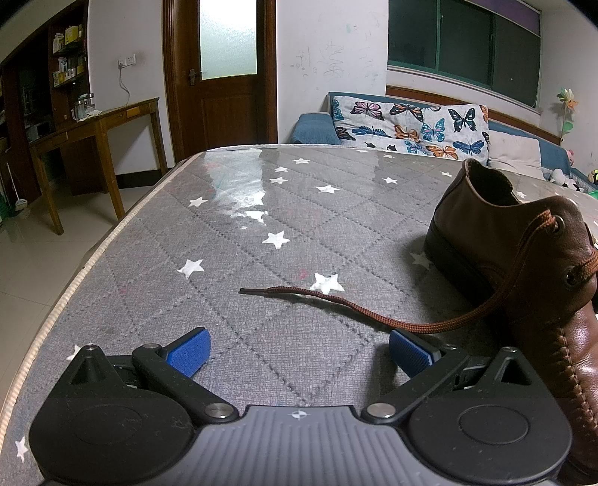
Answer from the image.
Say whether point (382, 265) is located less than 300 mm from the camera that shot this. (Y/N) Y.
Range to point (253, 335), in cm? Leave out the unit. 16.0
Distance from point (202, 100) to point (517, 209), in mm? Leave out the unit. 2444
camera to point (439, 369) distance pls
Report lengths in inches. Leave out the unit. 3.0
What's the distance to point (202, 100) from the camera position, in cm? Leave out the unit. 194.2
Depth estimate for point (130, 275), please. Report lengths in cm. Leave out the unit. 20.1
